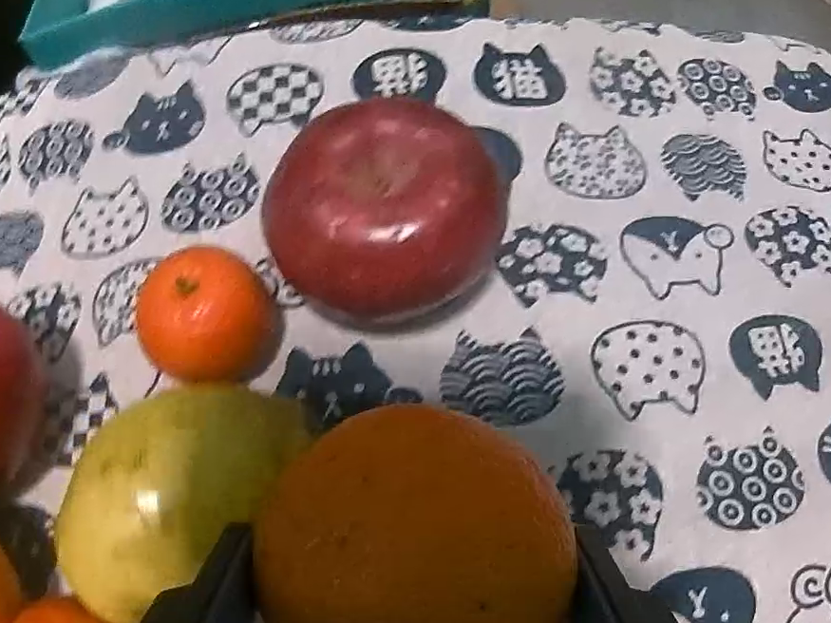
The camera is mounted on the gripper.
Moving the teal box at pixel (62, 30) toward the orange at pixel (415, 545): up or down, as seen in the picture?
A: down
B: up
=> A
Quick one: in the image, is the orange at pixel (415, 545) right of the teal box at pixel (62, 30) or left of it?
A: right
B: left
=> A
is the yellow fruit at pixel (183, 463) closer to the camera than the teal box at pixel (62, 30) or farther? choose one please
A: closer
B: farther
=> A
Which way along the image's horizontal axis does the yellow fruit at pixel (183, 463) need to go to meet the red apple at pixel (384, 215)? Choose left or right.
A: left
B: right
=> B
